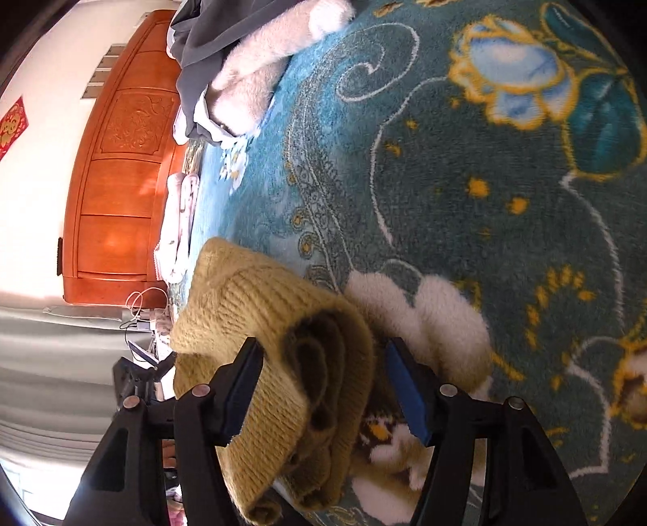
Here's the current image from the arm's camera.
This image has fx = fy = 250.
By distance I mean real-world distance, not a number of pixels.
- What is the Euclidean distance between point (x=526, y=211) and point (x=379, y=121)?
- around 99 millimeters
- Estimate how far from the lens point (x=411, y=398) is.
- around 79 millimeters
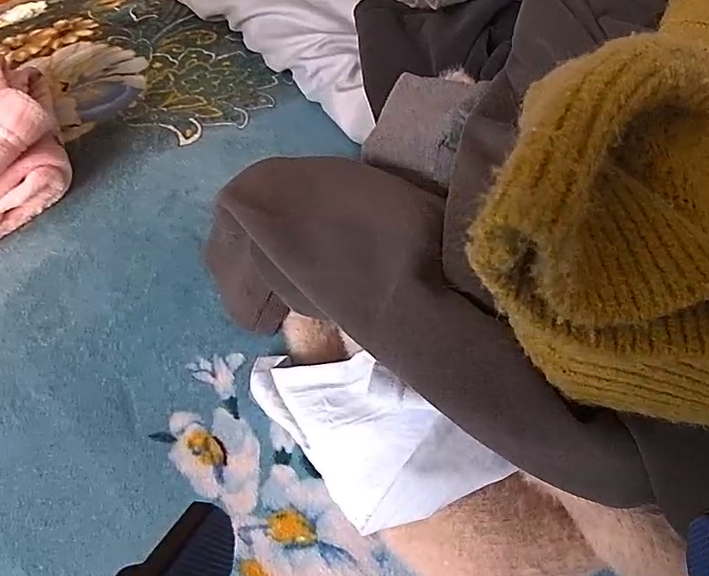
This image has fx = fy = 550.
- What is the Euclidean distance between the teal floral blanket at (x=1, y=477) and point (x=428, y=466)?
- around 249 millimeters
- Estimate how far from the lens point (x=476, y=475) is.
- around 205 millimeters
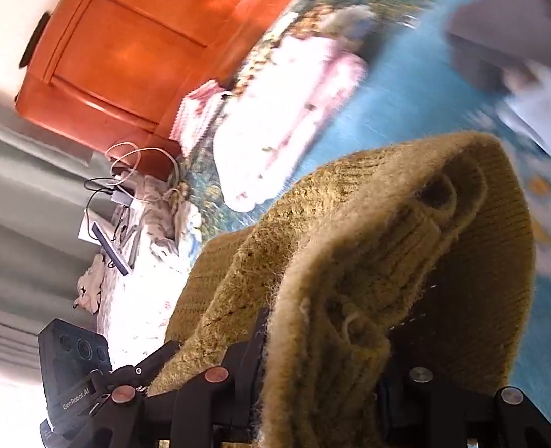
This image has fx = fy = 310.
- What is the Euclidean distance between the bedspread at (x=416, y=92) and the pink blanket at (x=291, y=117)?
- around 180 millimeters
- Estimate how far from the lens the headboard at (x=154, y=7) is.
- around 631 millimeters
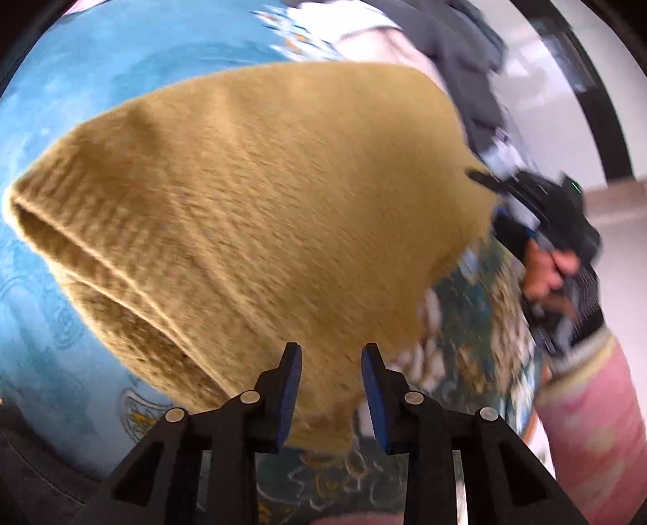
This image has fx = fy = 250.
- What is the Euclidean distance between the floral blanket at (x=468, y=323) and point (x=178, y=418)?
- around 336 millimeters
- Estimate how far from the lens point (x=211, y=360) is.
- around 124 millimeters
